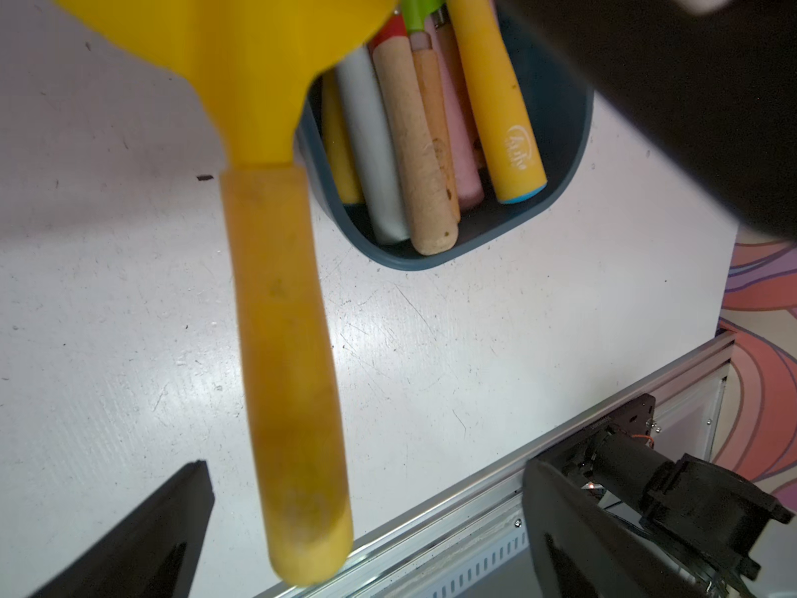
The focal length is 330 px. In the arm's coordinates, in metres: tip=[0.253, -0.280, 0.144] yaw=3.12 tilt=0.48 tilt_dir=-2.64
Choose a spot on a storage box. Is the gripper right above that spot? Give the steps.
Storage box: pixel (556, 119)
Spot straight below the gripper: (278, 331)
Error right in the picture ≈ 0.158 m
Error up in the picture ≈ 0.118 m
Picture right, in the arm's axes = (cos(yaw), sin(yaw)) = (cos(3.12), sin(3.12)) = (-1.000, 0.022)
Picture up, in the arm's axes = (-sin(yaw), cos(yaw)) = (-0.022, -1.000)
Move = error right * picture right + error up * picture up = 0.158 * (-1.000, 0.022) + 0.118 * (-0.022, -1.000) = (-0.161, -0.115) m
Target = tip + move = (0.253, -0.280) + (-0.161, -0.115) = (0.092, -0.395) m
Length of the move = sqrt((-0.161)^2 + (-0.115)^2) = 0.198 m
Lined up (within 0.02 m)? 0.198 >= 0.02, so no
